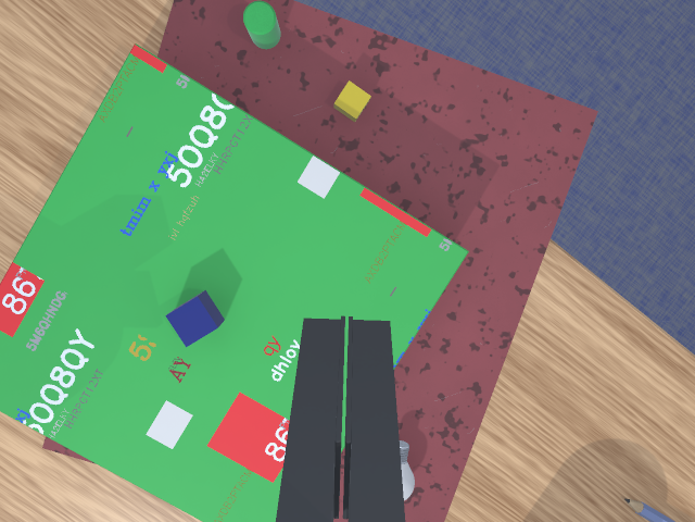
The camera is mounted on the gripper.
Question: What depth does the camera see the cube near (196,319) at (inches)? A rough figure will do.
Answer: about 13 inches

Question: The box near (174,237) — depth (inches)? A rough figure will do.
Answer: about 13 inches

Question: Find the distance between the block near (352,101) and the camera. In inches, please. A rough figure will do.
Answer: about 14 inches

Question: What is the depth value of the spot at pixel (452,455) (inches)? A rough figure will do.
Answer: about 16 inches

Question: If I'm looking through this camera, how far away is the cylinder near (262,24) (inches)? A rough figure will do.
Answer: about 13 inches

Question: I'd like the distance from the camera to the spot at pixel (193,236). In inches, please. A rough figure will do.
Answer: about 13 inches

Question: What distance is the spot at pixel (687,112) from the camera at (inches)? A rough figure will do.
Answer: about 44 inches

